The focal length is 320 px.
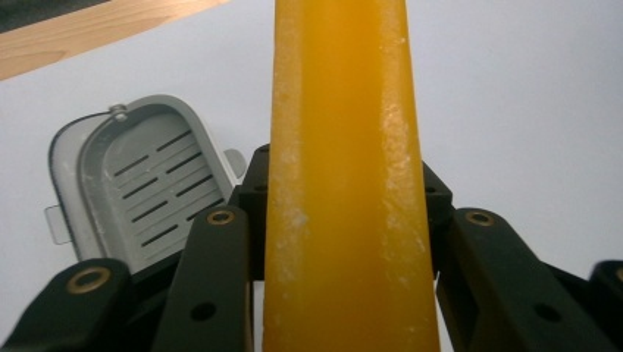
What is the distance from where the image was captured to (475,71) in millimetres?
293

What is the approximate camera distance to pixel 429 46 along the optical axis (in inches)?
11.67

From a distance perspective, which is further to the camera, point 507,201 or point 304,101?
point 507,201

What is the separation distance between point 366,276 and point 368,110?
3.9 cm

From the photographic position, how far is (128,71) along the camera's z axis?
24.6 cm

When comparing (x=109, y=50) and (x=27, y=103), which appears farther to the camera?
(x=109, y=50)

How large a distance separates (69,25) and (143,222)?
204mm

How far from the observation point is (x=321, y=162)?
0.07 meters

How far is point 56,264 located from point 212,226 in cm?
19.1

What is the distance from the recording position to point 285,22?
0.277ft

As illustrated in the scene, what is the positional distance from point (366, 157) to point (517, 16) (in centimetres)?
34.8

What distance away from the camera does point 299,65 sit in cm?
8.1

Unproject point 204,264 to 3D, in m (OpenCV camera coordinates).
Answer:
(-0.021, 0.018, 0.063)

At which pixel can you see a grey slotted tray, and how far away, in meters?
(143, 184), 0.195 meters

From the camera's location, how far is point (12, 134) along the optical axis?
220 millimetres

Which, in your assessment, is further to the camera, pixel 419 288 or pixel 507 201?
pixel 507 201

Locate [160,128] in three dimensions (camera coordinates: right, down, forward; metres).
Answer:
(-0.095, -0.030, 0.200)

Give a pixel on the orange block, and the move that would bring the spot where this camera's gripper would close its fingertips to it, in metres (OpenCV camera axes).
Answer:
(344, 176), offset (0.003, 0.005, -0.034)

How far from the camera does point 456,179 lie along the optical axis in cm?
25.7
